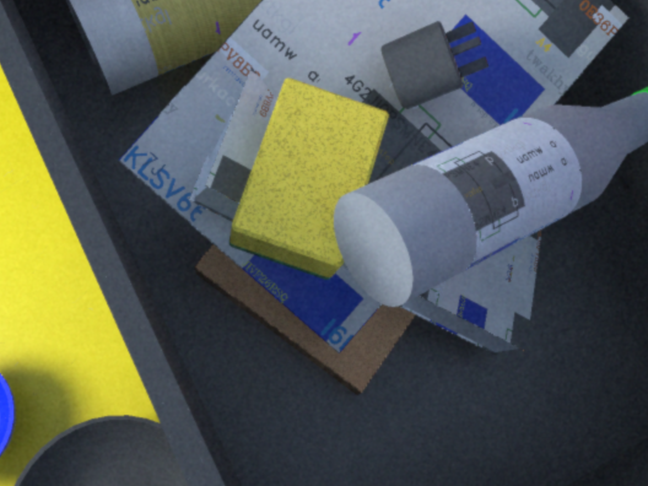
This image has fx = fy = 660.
Please tell me whether the bottle at (491, 192) or the plug at (430, 63) is farther from the camera.
1: the plug 2: the bottle
Answer: 1: the plug
So how far away from us is the sponge at (306, 177) in this picture?
1: 36 cm 2: 68 cm
Answer: 1: 36 cm
Could you tell me how far apart the bottle at (491, 192) and the spot at pixel (379, 155) really are?
1: 11 cm 2: 7 cm 3: 4 cm 4: 19 cm
Answer: 1: 11 cm
In this picture, how far from the camera is the spot at pixel (538, 314)?
1: 96 cm 2: 52 cm
Answer: 2: 52 cm
